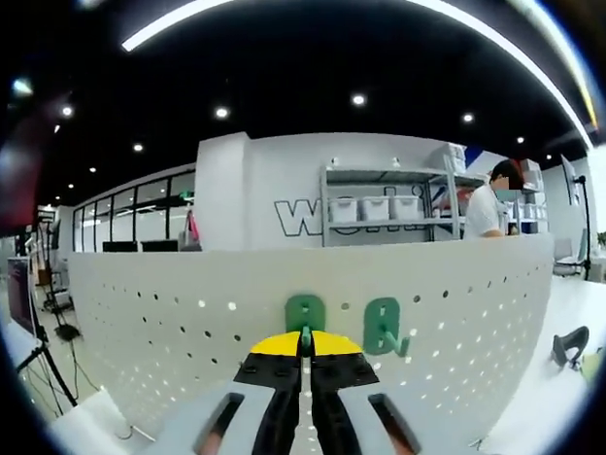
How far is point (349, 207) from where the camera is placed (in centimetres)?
203.3

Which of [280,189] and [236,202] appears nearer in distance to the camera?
[236,202]

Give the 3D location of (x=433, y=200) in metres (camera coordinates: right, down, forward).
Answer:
(1.842, -0.397, 2.470)

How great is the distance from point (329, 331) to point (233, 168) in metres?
2.588

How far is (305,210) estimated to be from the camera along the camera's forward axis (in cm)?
256.9

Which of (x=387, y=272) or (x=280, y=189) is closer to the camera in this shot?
(x=387, y=272)

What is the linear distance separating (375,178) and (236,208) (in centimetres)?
169.9

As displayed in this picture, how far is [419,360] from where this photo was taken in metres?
0.116

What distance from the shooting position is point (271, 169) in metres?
2.639

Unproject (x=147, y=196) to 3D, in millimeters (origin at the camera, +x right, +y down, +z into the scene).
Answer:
(-3180, -663, 3281)

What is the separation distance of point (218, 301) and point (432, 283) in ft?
0.499

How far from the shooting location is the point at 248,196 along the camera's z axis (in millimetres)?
2584

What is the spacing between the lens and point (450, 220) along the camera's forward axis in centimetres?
187.3

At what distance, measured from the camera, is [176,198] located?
3216 millimetres

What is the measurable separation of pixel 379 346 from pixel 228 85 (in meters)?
2.726

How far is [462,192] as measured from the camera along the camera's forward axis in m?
2.248

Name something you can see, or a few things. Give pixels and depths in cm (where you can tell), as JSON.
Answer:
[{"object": "plate", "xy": [167, 327], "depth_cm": 13.3}, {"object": "green hook", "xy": [305, 314], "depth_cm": 12.3}, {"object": "person", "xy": [488, 215]}]

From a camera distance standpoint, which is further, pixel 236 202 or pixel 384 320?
pixel 236 202
